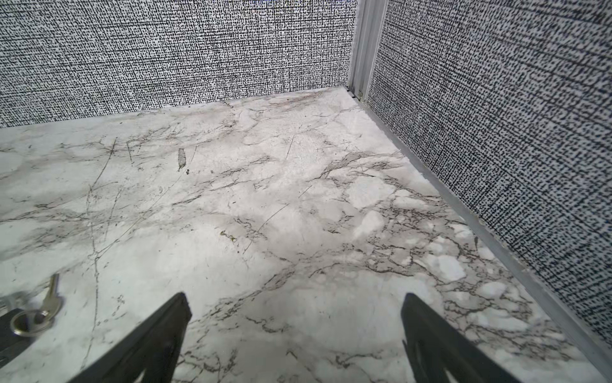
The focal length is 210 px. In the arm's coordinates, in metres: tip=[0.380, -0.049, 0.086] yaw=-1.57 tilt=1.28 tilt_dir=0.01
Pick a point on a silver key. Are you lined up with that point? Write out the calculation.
Silver key: at (50, 302)
Spot straight below the gripper: (297, 348)
Gap right in the picture ~ -0.193 m
Gap up in the picture ~ 0.029 m
Picture right, in the arm's axes = (cos(yaw), sin(yaw)) = (cos(-1.57), sin(-1.57)) = (0.001, -1.000)
Picture up, in the arm's axes = (-sin(yaw), cos(yaw)) = (1.000, 0.001)
Move = gap right * picture right + gap up * picture up = -0.193 * (0.001, -1.000) + 0.029 * (1.000, 0.001) = (0.029, 0.193) m
Goal = tip + move = (0.380, -0.049) + (0.029, 0.193) = (0.409, 0.144) m
Distance to move = sqrt(0.029**2 + 0.193**2) = 0.195 m
Lined up (within 0.02 m)? 0.195 >= 0.02, so no
